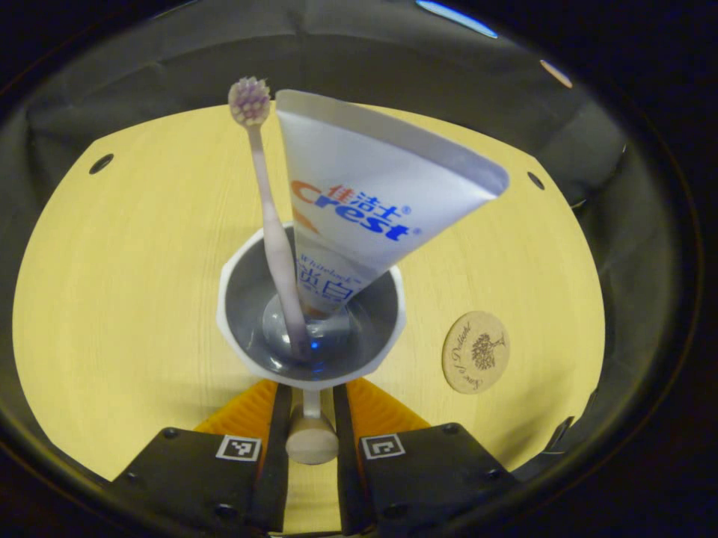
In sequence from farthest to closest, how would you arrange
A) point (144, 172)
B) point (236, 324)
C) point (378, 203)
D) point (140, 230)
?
point (144, 172)
point (140, 230)
point (236, 324)
point (378, 203)

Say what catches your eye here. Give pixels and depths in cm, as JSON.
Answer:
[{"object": "pale wooden tabletop", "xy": [132, 283], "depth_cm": 15.4}, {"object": "round wooden coaster", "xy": [476, 352], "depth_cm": 21.2}, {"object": "white faceted cup", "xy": [311, 317], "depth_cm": 13.7}]

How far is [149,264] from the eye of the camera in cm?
16.8

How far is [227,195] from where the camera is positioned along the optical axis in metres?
0.220

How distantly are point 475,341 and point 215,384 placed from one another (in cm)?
24.6

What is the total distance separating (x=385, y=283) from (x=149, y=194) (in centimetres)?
29.7

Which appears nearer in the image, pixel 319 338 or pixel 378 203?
pixel 378 203

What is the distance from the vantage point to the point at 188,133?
9.90 inches

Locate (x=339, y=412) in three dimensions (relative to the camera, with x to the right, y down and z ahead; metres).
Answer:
(-0.006, 0.076, 0.093)

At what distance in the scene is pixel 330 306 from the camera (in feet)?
0.369

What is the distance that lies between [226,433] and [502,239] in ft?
1.202

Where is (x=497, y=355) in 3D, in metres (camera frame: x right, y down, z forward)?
(0.161, 0.104, 0.218)

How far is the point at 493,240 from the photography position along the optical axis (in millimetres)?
288

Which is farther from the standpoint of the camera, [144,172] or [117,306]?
[144,172]

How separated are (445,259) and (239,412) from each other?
242mm

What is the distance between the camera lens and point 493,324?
0.231 m

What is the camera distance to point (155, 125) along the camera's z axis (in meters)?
0.250

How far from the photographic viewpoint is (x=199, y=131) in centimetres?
25.6
